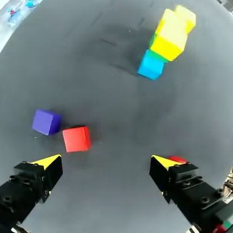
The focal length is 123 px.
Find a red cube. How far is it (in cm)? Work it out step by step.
Position in the image: (76, 139)
Endpoints: (74, 127), (79, 151)
Apparent size = √((79 − 74)² + (151 − 127)²) = 25 px
True size ≈ 3.2 cm
Distance from the camera = focal length × true size / apparent size = 123 × 3.2 / 25 = 15.7 cm
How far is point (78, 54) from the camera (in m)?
0.19
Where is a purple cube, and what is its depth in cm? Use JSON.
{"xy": [46, 121], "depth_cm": 15.5}
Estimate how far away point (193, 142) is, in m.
0.17
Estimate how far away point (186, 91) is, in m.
0.18
